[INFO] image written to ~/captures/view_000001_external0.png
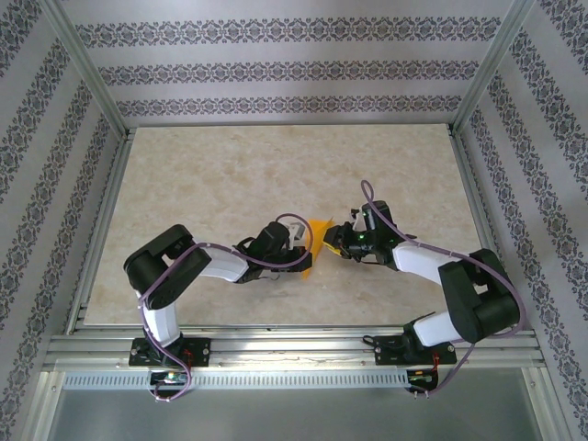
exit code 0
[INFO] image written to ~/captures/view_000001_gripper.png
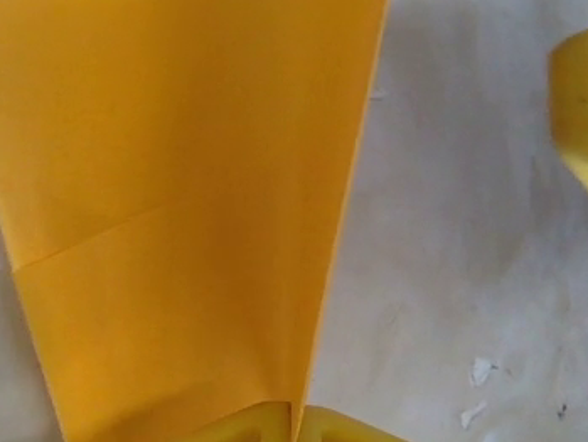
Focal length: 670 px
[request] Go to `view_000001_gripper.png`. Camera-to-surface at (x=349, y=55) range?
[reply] 12.8 cm or so.
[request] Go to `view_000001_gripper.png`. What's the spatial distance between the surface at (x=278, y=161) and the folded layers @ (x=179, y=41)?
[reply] It's about 2.6 cm.
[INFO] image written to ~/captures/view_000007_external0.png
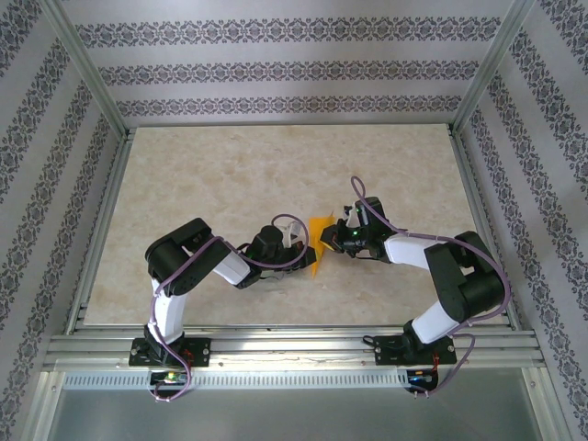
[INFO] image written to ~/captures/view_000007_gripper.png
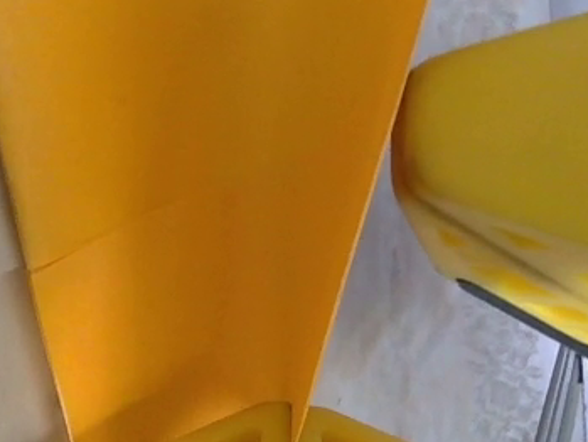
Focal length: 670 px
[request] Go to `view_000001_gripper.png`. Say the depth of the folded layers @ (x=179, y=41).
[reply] Looks like 9.8 cm.
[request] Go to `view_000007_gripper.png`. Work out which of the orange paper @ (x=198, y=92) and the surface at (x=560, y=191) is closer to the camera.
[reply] It looks like the surface at (x=560, y=191) is nearer.
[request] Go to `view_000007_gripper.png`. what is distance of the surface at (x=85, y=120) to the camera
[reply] Estimated at 8.3 cm.
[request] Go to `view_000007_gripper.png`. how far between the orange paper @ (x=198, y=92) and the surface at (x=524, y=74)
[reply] About 4.7 cm, straight-line.
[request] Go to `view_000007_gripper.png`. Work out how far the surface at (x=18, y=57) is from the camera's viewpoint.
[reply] Its depth is about 7.5 cm.
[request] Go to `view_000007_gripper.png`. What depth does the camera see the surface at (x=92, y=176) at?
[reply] About 8.5 cm from the camera.
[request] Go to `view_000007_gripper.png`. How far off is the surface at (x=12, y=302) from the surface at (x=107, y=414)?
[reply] I'd say 2.2 cm.
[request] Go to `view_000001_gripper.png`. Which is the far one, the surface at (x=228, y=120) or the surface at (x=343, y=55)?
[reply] I think the surface at (x=343, y=55).
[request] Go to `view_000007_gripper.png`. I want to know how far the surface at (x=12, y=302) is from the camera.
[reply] It's roughly 7.6 cm from the lens.
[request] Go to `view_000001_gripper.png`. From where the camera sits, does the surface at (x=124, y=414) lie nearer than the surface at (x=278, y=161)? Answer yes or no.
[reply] yes
